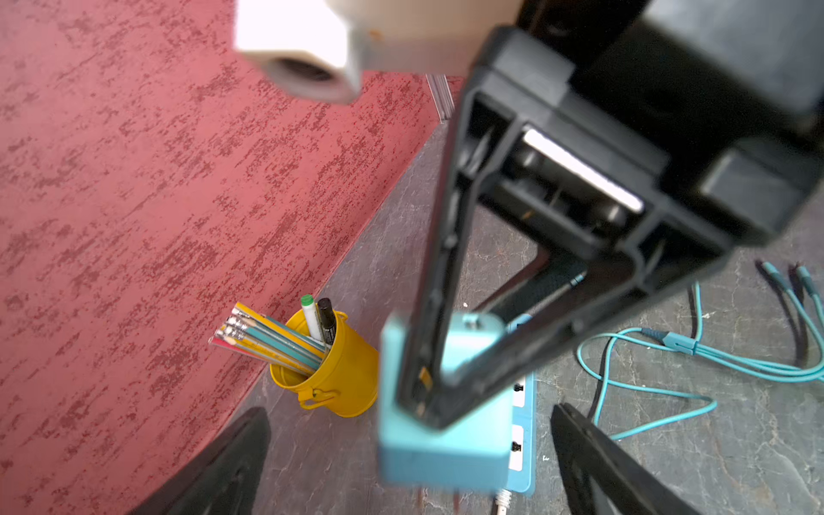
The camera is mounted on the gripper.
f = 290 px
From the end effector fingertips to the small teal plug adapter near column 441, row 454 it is 17 mm.
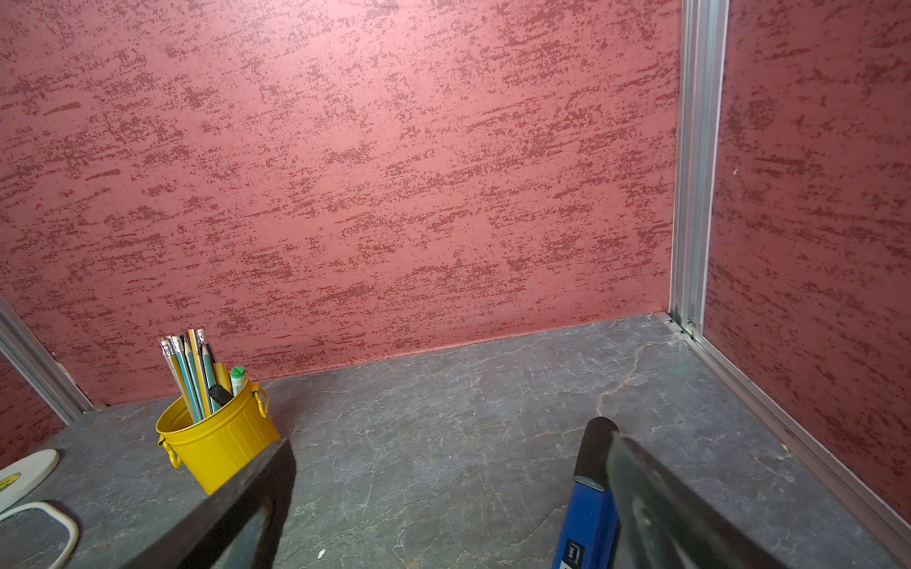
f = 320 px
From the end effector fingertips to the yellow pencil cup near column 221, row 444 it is 393 mm.
